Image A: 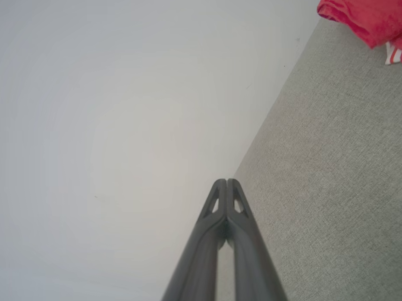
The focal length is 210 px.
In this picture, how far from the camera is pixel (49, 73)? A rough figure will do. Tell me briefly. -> Close to 18 in.
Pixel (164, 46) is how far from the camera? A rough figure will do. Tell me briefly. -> Its depth is about 18 in.
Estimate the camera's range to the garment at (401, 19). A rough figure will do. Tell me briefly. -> Close to 5 in.
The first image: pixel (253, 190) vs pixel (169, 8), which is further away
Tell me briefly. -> Farther: pixel (169, 8)
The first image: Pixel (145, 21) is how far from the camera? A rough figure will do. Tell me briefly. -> About 17 in from the camera.
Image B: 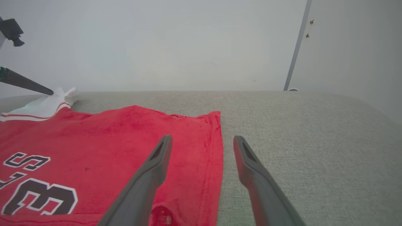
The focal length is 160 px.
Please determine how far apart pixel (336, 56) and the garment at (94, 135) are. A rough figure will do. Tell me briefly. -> My estimate is 29 in.
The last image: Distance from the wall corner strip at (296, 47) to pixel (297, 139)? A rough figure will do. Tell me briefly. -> My estimate is 15 in.
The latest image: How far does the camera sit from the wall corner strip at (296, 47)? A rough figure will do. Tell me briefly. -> Around 19 in.
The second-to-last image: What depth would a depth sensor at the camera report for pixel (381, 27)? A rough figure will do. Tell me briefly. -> 5 in or so.
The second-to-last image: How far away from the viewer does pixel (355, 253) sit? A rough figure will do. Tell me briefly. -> I'd say 6 in.
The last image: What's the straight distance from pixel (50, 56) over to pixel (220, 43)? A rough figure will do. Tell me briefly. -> roughly 23 in
